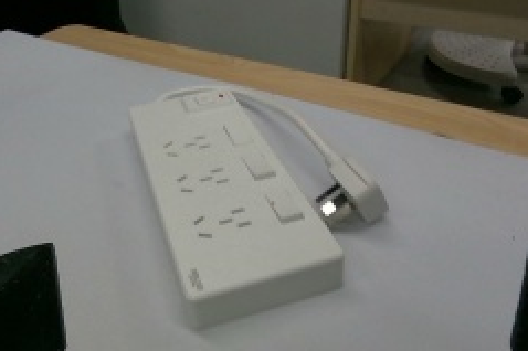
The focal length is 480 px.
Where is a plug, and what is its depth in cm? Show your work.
Position in the image: (354, 199)
Endpoints: (332, 164), (360, 219)
Apparent span = √((360 - 332)² + (219 - 164)²) = 62 px
Actual span ≈ 3.9 cm
Depth = focal length · actual span / apparent span = 480 · 3.9 / 62 = 30.2 cm
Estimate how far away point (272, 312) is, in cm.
25.6
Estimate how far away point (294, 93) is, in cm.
49.0
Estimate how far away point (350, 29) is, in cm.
146.8
